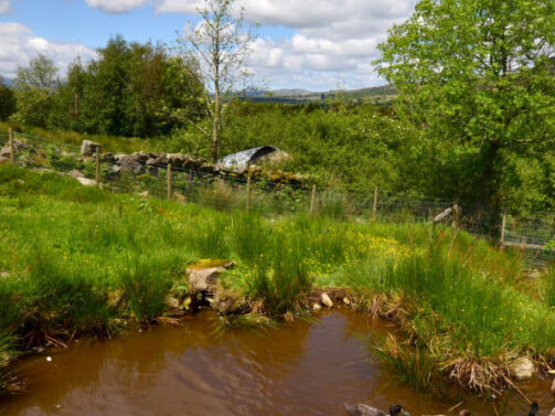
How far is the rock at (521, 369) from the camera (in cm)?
541.8
